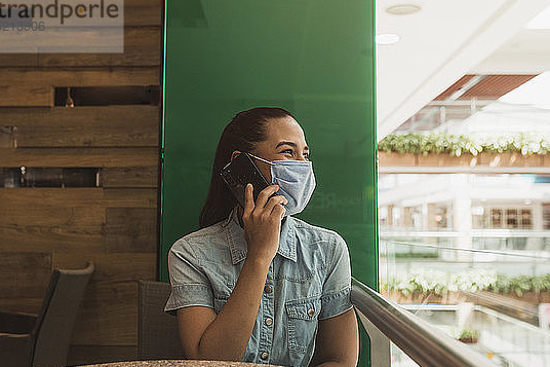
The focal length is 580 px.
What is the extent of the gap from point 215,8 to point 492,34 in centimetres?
326

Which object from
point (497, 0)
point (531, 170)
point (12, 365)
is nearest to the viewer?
point (12, 365)

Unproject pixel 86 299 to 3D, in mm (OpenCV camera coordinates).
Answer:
(-791, 487, 2462)

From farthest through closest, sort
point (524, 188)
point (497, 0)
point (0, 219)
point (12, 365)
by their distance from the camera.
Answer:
point (524, 188)
point (497, 0)
point (0, 219)
point (12, 365)

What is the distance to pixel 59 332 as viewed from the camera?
2.19 m

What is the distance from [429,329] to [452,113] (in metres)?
8.68

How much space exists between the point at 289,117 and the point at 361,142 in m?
0.63

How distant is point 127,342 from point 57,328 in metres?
0.35

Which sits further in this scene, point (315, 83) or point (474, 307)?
point (474, 307)

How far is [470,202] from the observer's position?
1074 centimetres

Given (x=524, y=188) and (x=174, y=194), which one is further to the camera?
(x=524, y=188)

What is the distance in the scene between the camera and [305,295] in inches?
59.2

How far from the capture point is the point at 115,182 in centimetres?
249

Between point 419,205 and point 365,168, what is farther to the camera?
point 419,205

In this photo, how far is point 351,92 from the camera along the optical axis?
222cm

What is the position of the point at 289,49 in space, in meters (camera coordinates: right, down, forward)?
(0.06, -0.51, 2.24)

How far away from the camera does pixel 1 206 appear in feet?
8.35

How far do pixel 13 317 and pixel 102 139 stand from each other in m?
0.82

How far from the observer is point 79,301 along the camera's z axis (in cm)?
226

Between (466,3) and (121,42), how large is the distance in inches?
109

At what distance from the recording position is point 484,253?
1785mm

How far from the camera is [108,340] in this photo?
8.01 ft

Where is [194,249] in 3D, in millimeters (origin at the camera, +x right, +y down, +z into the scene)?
(-205, 167, 1490)
